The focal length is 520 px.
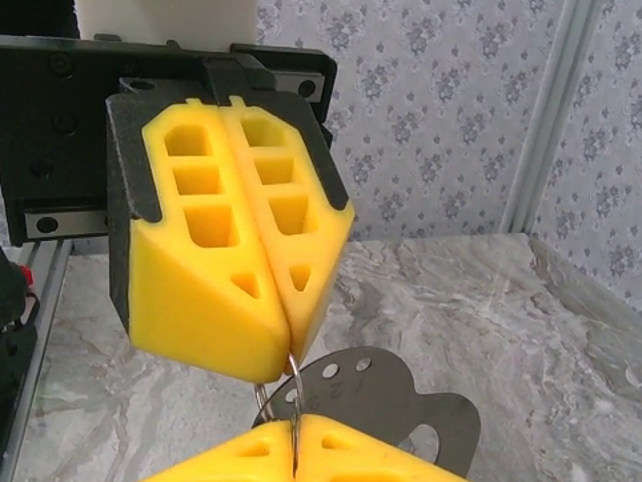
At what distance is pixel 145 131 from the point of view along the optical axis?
11.3 cm

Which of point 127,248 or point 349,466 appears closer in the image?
point 349,466

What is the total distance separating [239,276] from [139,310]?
0.079ft

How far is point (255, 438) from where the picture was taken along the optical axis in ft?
0.27

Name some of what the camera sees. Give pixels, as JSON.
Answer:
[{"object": "keyring", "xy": [284, 390]}]

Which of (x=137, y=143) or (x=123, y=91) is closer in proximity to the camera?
(x=137, y=143)

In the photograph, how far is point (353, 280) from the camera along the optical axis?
27.34 inches

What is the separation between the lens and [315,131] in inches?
5.29

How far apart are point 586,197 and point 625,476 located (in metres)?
0.46

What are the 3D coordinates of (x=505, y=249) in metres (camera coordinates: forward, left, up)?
(0.819, -0.283, -0.014)

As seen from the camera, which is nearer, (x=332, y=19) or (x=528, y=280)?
(x=332, y=19)

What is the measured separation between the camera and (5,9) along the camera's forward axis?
0.20m

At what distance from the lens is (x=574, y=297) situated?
2.330 feet

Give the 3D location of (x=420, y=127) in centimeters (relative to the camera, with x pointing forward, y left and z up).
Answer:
(80.5, -15.0, 17.3)

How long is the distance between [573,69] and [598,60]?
38mm

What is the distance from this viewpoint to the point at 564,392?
0.54m

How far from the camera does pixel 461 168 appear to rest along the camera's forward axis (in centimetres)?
86.1

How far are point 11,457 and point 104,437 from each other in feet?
0.23
